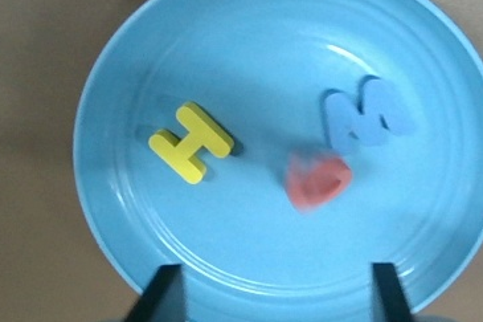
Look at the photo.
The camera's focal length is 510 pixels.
Prompt: Identify whether the blue plate at (253, 36) is left or right of the gripper in the image.
Response: left

Prompt: Would the gripper still be short of the blue plate at (253, 36) after advancing 170 millimetres in the direction it points? Answer yes or no.
Response: no

